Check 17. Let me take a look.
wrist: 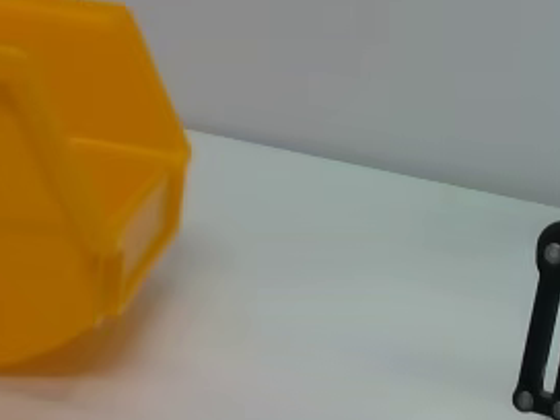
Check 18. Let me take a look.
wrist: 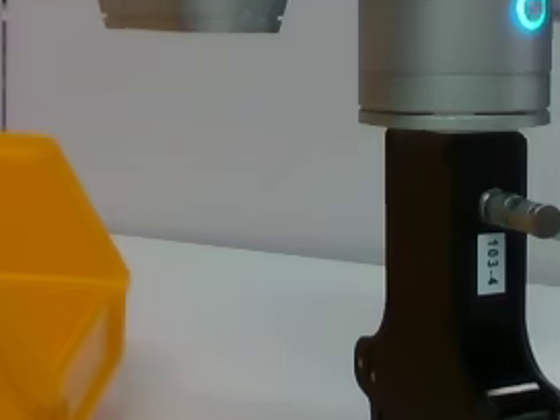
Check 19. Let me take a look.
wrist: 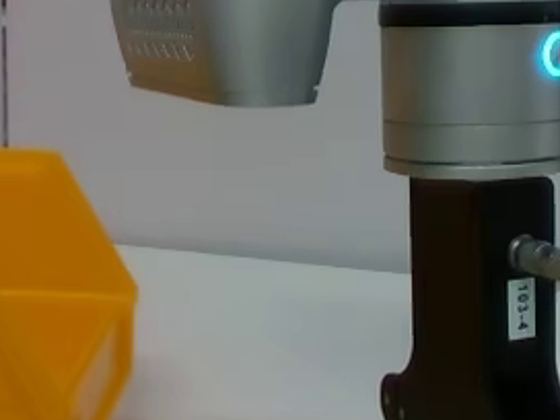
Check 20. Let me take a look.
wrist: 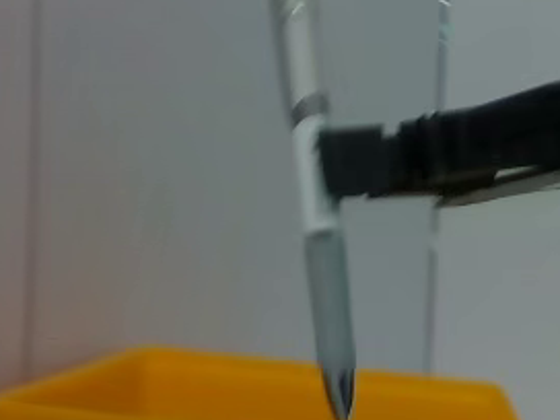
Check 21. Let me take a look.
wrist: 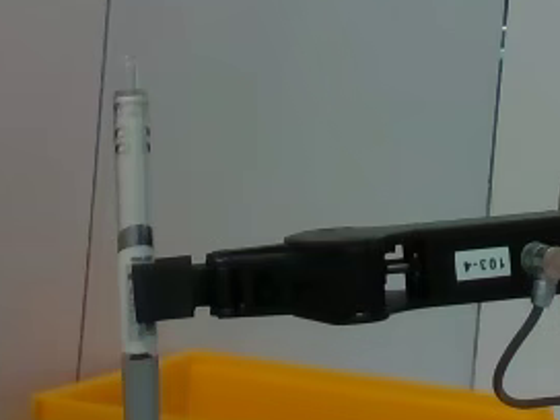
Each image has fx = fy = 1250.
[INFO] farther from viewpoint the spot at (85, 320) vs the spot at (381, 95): The spot at (381, 95)
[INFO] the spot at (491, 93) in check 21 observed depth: 89.5 cm
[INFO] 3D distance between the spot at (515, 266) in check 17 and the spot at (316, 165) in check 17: 19.3 cm
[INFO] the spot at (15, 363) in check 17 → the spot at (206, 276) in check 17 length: 13.5 cm
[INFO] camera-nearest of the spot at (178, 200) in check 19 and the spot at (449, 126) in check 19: The spot at (449, 126) in check 19
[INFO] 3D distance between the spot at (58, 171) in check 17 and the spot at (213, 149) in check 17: 40.1 cm
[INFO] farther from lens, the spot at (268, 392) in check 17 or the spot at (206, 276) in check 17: The spot at (206, 276) in check 17
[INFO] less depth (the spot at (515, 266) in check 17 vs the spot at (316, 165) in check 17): The spot at (515, 266) in check 17
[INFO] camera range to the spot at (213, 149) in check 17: 82.4 cm
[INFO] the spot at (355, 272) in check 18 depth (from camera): 80.2 cm
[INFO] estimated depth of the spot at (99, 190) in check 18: 87.1 cm
